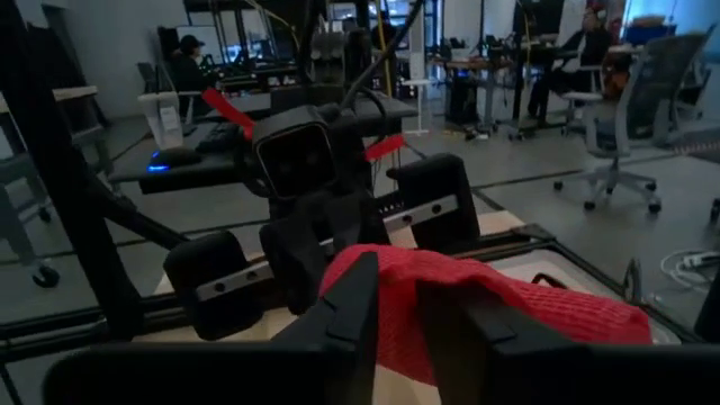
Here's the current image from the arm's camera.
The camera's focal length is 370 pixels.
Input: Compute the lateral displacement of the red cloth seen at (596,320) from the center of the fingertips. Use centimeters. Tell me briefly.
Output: Roughly 4.1 centimeters right.
